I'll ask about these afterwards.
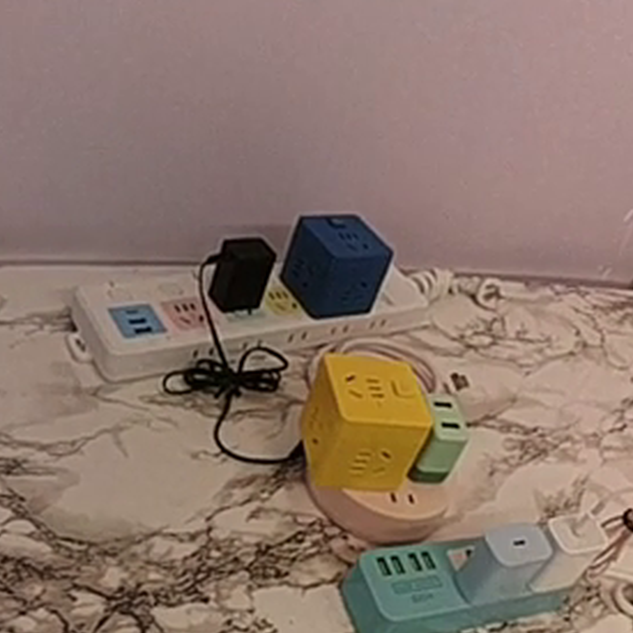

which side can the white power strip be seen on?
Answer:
left
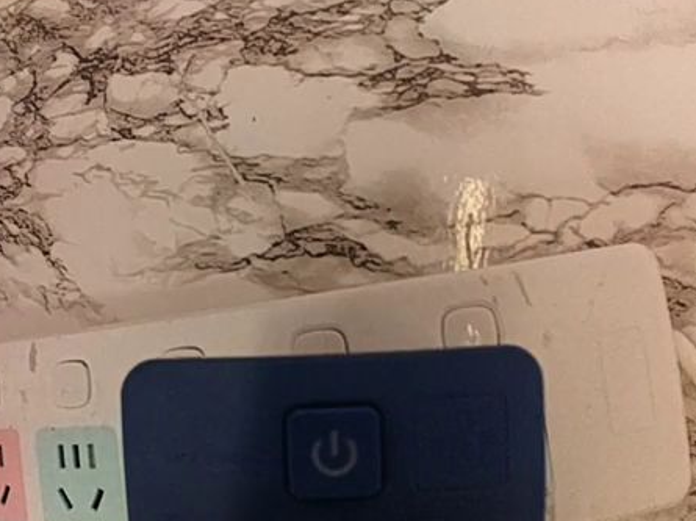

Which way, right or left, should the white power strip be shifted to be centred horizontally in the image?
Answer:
left
